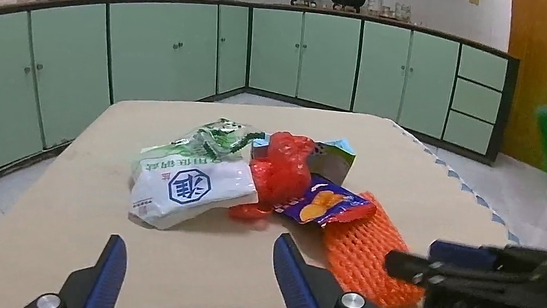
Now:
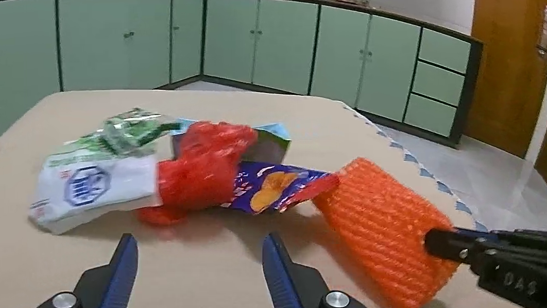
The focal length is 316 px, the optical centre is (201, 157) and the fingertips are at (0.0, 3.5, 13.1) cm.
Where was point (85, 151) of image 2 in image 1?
[178, 156]
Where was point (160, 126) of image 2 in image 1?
[247, 135]
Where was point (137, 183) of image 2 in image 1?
[235, 184]
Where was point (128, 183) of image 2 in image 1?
[227, 184]
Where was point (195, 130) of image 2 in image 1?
[275, 140]
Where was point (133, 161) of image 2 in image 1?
[227, 165]
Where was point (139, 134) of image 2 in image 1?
[231, 142]
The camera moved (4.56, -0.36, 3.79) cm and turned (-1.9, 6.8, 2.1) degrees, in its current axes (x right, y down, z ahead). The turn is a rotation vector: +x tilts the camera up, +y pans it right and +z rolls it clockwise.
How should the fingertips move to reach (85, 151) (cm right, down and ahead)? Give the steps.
Same point in image 1: (178, 156)
Lens distortion: too large to triangulate
Depth by eye ~ 26.0 cm
Right of the camera ~ -10.0 cm
Down from the camera ~ -0.5 cm
Offset = (right, down, depth) - fingertips = (-10.0, -0.5, 26.0) - (0.0, 3.5, 13.1) = (-10.0, -4.0, 12.9) cm
Between the fingers? no
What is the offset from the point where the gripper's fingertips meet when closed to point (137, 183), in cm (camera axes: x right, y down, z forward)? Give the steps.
Same point in image 1: (235, 184)
Lens distortion: small
Without the rotation = (235, 184) rotated by (1.9, -6.8, -2.1) degrees = (198, 173)
Parallax in x = 198 - 137 = 61 px
Pixels from centre = 198 - 201 = -3 px
Depth = (focal length * move right - pixels from centre * move ahead) / parallax = (316 * 4.56 - (-3) * 3.79) / 61 = (1440.96 - (-11.37)) / 61 = 1452.33 / 61 = 23.8 cm
Right of the camera = (x - centre x) * depth / focal length = (137 - 201) * 23.8 / 316 = -4.8 cm
Down from the camera = (y - centre y) * depth / focal length = (183 - 157) * 23.8 / 316 = 2.0 cm
Offset = (right, down, depth) - fingertips = (-4.8, 2.0, 23.8) - (0.0, 3.5, 13.1) = (-4.8, -1.5, 10.7) cm
Between the fingers? no
